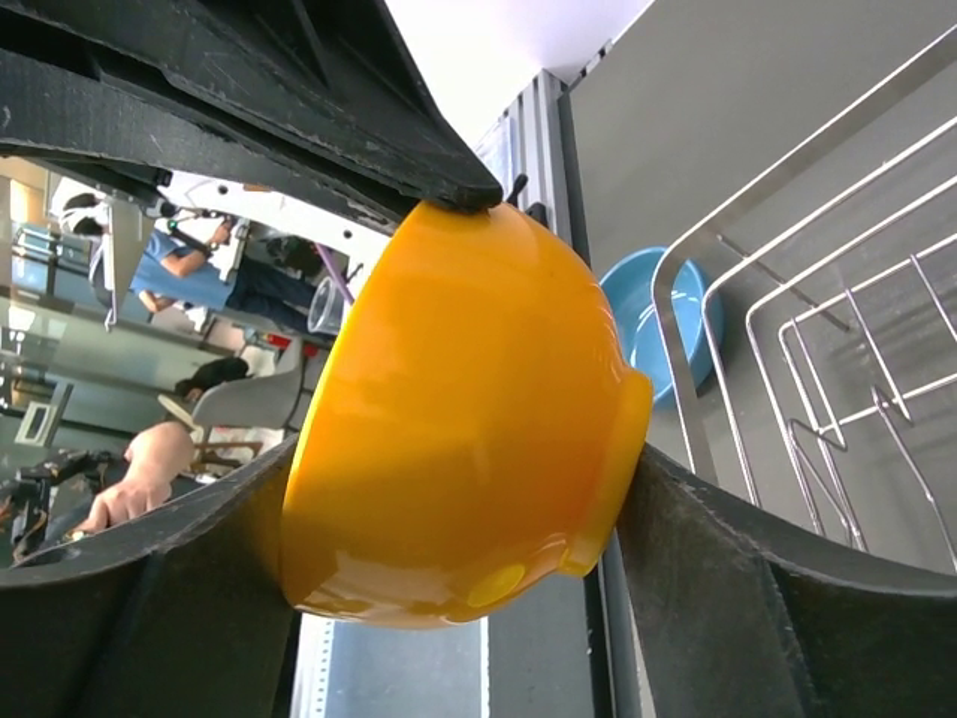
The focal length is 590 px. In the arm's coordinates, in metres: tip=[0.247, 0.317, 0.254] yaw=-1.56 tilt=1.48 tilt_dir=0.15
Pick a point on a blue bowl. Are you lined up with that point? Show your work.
Blue bowl: at (625, 284)
Spot straight below the gripper: (888, 561)
Gap right in the picture ≈ -0.104 m
Gap up in the picture ≈ 0.217 m
Picture right, in the arm's axes = (cos(yaw), sin(yaw)) = (cos(-1.56), sin(-1.56)) = (0.011, -1.000)
Picture up, in the arm's axes = (-sin(yaw), cos(yaw)) = (1.000, 0.011)
Move = gap right · picture right + gap up · picture up = -0.104 · (0.011, -1.000) + 0.217 · (1.000, 0.011) = (0.216, 0.106) m
Target = tip + move = (0.247, 0.317) + (0.216, 0.106) = (0.463, 0.423) m
Distance to move = √(0.216² + 0.106²) = 0.241 m
Lined up (within 0.02 m)? 0.241 ≥ 0.02, so no
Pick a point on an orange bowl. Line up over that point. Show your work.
Orange bowl: at (473, 437)
Spot straight below the gripper: (888, 561)
Gap right in the picture ≈ 0.038 m (measured in the arm's xy plane; from this camera angle, the point appears left of the landing spot)
Gap up in the picture ≈ -0.018 m (measured in the arm's xy plane; from this camera angle, the point appears above the landing spot)
Picture right, in the arm's axes = (cos(yaw), sin(yaw)) = (cos(-1.56), sin(-1.56)) = (0.011, -1.000)
Picture up, in the arm's axes = (-sin(yaw), cos(yaw)) = (1.000, 0.011)
Move = gap right · picture right + gap up · picture up = 0.038 · (0.011, -1.000) + (-0.018) · (1.000, 0.011) = (-0.018, -0.038) m
Target = tip + move = (0.247, 0.317) + (-0.018, -0.038) = (0.229, 0.279) m
Distance to move = √((-0.018)² + (-0.038)²) = 0.042 m
Lined up before the move (within 0.02 m)? 0.042 ≥ 0.02, so no
